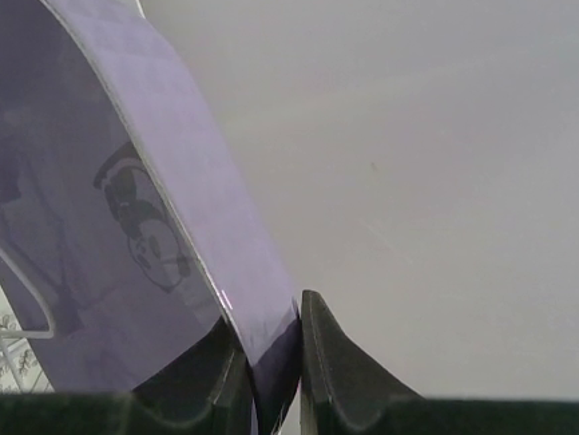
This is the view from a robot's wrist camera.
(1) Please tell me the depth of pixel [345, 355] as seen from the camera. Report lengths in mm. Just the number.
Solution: 96
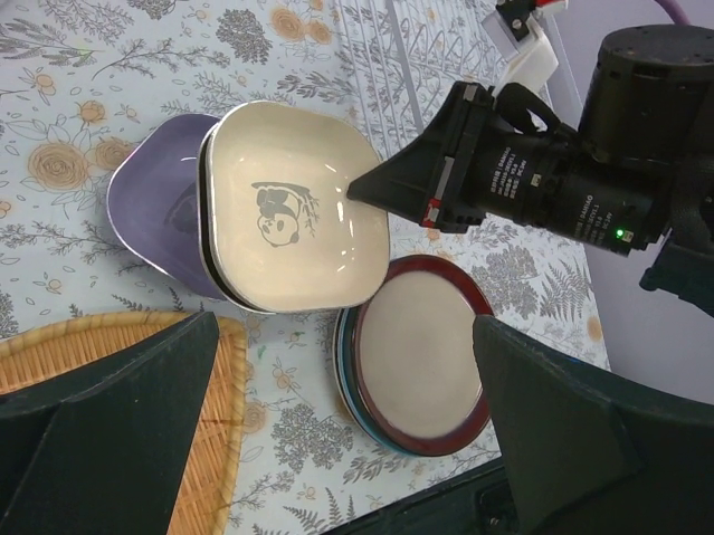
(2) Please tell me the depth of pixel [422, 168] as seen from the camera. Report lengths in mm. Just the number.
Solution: 322
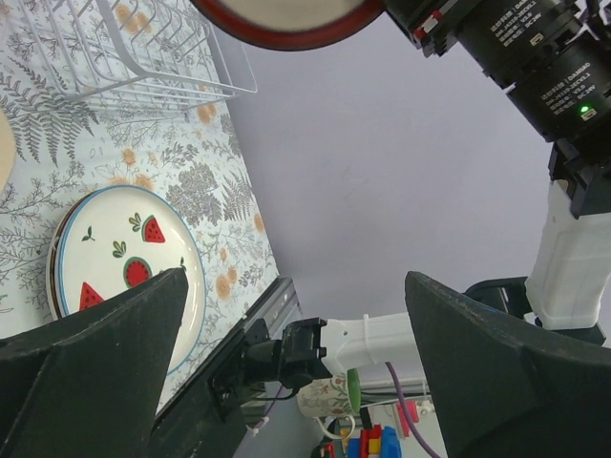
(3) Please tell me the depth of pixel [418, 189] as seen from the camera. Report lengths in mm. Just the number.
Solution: 731
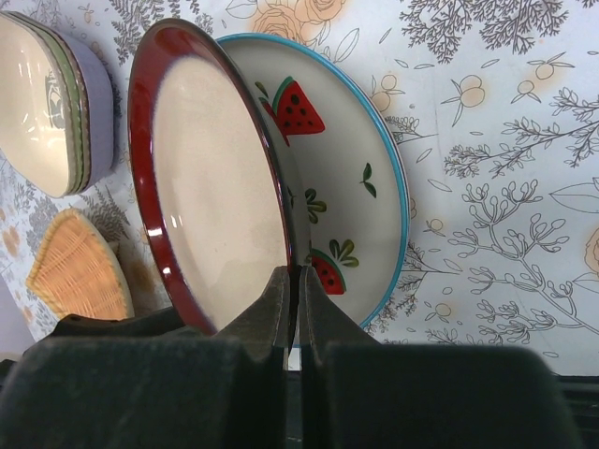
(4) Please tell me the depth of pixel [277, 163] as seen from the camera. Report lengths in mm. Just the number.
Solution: 133
